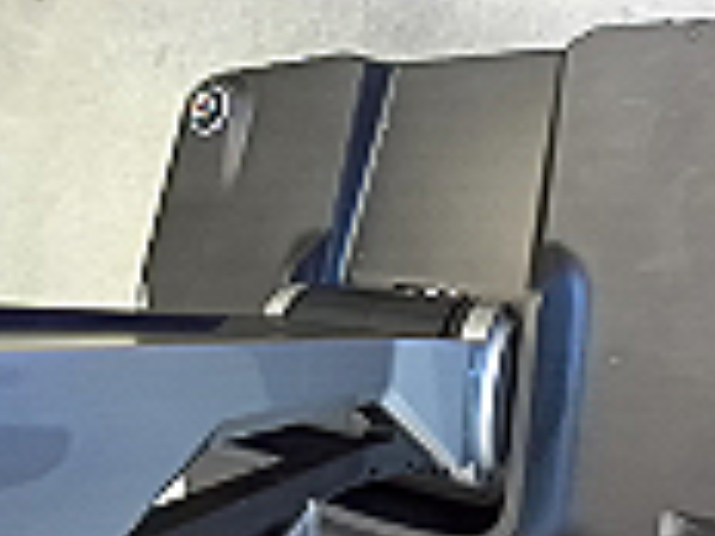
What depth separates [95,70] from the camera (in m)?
1.146

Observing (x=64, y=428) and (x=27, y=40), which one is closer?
(x=64, y=428)

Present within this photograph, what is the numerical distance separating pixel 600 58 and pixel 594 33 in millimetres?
23

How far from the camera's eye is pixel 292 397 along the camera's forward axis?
0.209 meters

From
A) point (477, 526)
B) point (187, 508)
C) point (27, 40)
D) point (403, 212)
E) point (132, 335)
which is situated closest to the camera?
point (132, 335)

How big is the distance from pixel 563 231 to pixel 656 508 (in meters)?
0.193

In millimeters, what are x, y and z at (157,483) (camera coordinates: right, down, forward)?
(-57, 63, 167)

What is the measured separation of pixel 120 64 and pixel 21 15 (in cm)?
35.1

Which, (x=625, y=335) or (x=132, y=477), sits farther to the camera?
(x=625, y=335)

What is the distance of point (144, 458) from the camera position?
0.543 feet

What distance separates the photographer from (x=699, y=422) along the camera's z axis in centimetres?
33.3

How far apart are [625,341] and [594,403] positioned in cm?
4.7

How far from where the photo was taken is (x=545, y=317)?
1.189 ft

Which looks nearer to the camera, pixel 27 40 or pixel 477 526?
pixel 477 526

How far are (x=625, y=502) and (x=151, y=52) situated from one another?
1081mm

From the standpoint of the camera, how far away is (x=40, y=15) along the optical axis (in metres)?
1.249

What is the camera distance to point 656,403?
34.5 centimetres

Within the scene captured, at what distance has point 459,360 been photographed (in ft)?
1.031

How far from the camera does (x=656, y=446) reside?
0.340 m

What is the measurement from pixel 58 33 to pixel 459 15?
2.889ft

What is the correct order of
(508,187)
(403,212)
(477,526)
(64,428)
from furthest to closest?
(403,212) → (508,187) → (477,526) → (64,428)

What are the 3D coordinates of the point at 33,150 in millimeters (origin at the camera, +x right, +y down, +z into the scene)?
(-656, -240, 1207)

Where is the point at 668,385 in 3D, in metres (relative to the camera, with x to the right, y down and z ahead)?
(0.204, 0.077, 0.345)
